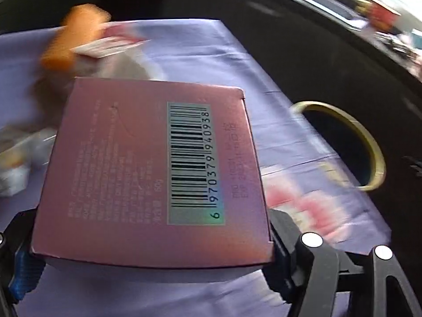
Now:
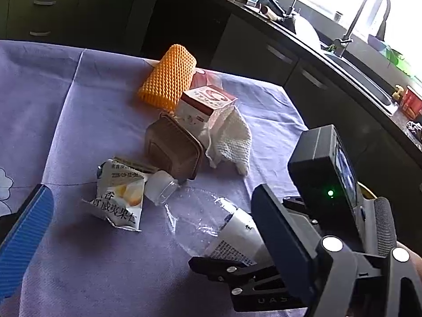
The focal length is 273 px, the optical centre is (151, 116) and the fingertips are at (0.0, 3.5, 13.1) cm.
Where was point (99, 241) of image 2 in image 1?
out of view
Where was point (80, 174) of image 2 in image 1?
out of view
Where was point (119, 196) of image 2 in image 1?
out of view
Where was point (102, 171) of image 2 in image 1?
out of view
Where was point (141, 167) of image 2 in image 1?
[29, 128]
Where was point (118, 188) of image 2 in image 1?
[2, 153]
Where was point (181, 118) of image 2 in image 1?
[79, 73]
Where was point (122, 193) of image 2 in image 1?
[2, 156]
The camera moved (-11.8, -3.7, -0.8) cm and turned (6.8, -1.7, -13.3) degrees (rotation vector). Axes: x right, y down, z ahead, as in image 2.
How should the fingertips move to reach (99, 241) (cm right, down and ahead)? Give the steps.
In image 1: out of view, so can't triangulate
Depth by eye ≈ 22.4 cm
Right of the camera ≈ -4.6 cm
Down from the camera ≈ 11.2 cm
Offset = (right, down, depth) − fingertips = (-4.6, 11.2, 22.4) − (0.0, 3.5, 13.1) = (-4.6, 7.7, 9.3) cm
If I closed now, would that point be between the fingertips? no
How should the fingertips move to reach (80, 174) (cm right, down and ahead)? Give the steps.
In image 1: out of view, so can't triangulate
Depth by eye ≈ 27.8 cm
Right of the camera ≈ -7.5 cm
Down from the camera ≈ 6.1 cm
Offset = (right, down, depth) − fingertips = (-7.5, 6.1, 27.8) − (0.0, 3.5, 13.1) = (-7.5, 2.6, 14.7) cm
If I closed now, would that point be between the fingertips? no
